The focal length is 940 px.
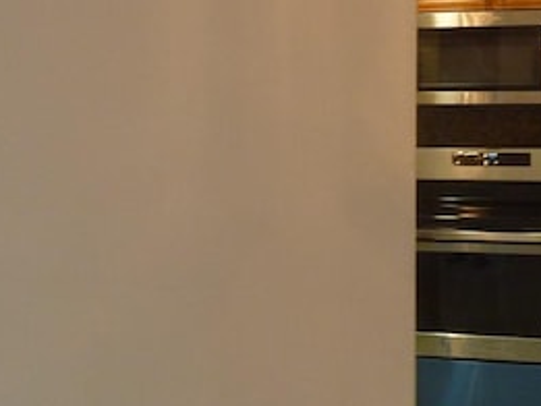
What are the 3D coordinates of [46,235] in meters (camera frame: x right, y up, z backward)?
(-0.68, -0.10, -2.80)

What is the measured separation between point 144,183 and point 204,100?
0.99ft

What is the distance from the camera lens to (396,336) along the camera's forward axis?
269 cm

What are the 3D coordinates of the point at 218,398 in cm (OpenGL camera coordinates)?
(-16, -57, -278)

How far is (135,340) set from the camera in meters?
2.80

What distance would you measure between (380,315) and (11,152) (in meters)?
1.19

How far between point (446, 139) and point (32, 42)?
2419mm

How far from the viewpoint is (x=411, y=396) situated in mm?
2704

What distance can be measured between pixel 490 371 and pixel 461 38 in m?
1.41

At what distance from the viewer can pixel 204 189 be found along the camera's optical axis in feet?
8.89

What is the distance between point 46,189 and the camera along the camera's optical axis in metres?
2.78

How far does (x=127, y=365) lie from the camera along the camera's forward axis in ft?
9.22

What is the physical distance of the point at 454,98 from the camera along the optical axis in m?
4.14

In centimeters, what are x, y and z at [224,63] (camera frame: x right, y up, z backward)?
(-13, 40, -265)

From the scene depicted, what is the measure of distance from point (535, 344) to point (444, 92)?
1.11 metres

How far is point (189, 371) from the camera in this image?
2.78 meters

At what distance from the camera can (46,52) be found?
8.95ft

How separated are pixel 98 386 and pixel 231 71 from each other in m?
1.03
